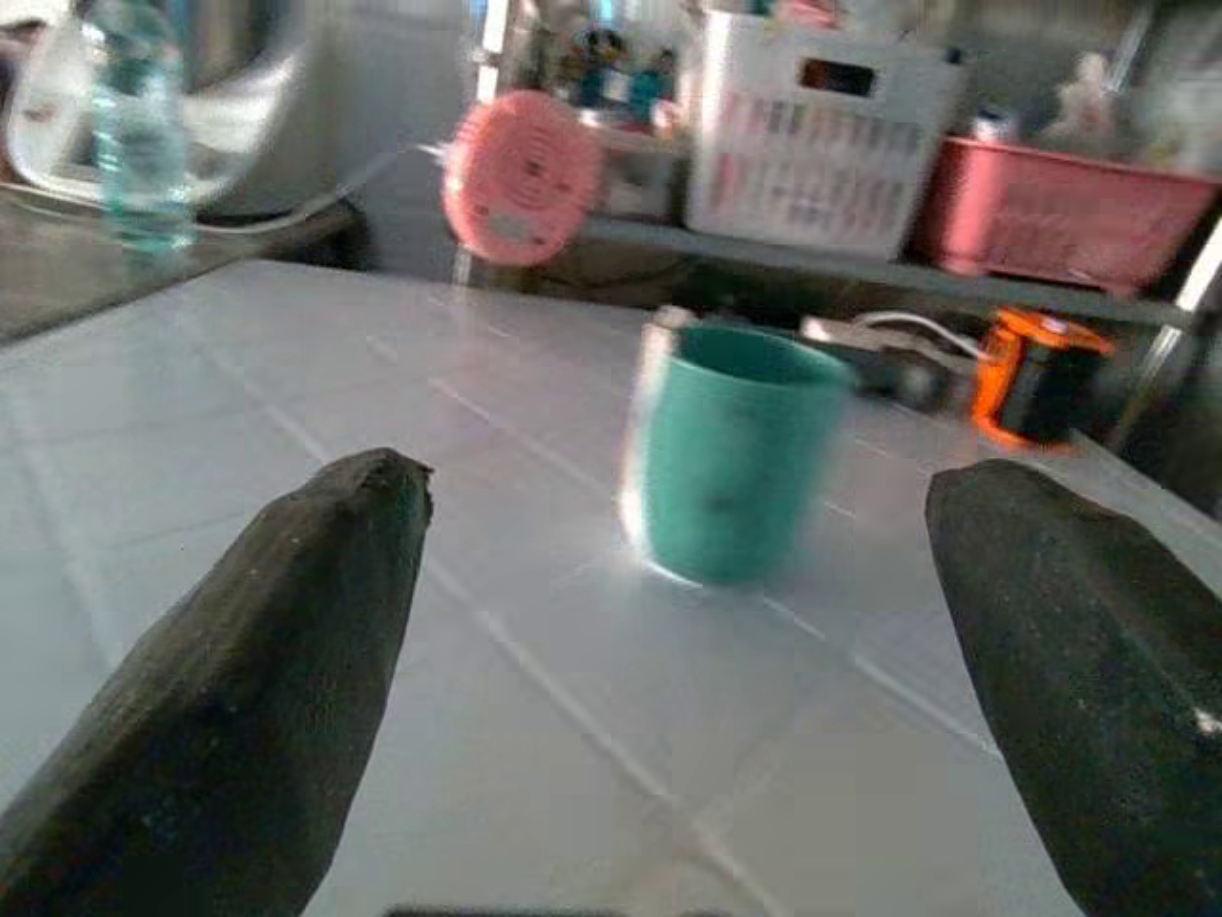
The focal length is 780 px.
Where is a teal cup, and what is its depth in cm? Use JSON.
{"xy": [739, 409], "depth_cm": 27.2}
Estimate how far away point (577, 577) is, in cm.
31.5
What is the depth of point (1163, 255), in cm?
77.8
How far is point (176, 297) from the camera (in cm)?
59.7
